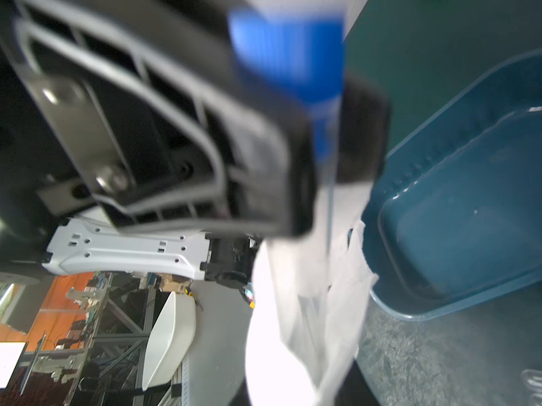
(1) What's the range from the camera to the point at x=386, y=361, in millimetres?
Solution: 255 mm
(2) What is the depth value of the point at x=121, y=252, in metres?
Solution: 0.333 m
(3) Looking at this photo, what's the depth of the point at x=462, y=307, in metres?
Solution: 0.164 m
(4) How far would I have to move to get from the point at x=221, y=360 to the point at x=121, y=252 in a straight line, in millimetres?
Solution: 351 mm
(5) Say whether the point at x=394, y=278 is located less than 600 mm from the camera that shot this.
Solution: yep
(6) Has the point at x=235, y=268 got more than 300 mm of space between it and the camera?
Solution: yep
